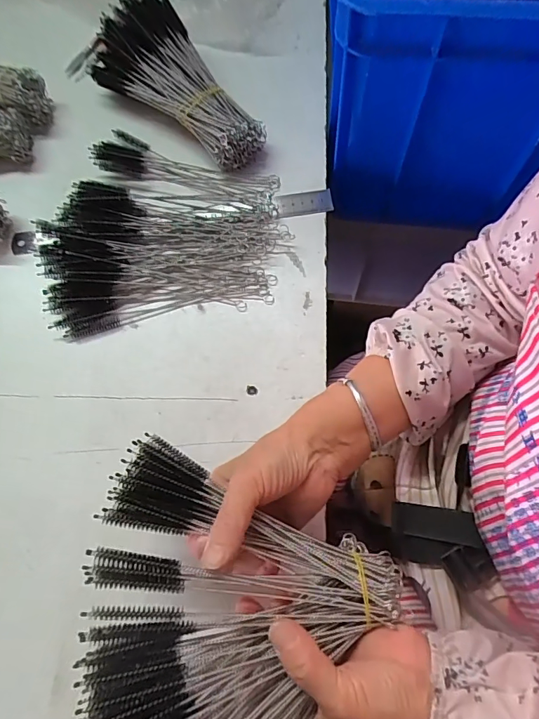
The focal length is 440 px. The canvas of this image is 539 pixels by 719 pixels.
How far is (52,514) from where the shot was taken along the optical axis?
0.367 meters

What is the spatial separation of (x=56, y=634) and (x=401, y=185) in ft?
1.723

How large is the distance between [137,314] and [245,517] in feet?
0.766

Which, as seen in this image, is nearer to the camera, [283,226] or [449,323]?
[449,323]

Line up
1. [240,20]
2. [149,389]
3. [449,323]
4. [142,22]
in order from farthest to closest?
[240,20] > [142,22] > [149,389] > [449,323]

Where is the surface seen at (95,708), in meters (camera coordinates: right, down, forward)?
(-0.089, 0.179, 0.225)

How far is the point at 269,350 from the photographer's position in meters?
0.404

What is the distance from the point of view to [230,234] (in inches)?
16.94

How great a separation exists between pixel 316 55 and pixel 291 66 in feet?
0.107

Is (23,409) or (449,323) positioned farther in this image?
(23,409)

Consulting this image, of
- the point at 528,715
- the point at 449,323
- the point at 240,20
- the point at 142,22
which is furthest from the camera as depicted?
the point at 240,20

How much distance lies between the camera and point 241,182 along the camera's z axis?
45.4 centimetres

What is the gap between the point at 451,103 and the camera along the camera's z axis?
379 millimetres

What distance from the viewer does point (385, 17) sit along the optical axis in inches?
12.03

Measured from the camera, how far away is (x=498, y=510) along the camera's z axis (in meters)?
0.289

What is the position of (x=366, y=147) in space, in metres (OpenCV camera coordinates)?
(0.098, -0.214, 0.442)

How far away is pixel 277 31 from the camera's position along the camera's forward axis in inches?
20.54

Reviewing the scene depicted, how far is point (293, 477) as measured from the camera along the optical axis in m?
0.292

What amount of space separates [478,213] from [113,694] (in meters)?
0.546

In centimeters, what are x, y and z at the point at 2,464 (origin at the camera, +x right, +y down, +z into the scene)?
(-23.3, 9.2, 38.3)

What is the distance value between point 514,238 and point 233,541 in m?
0.264

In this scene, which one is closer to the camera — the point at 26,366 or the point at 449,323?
the point at 449,323

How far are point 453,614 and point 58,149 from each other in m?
0.580
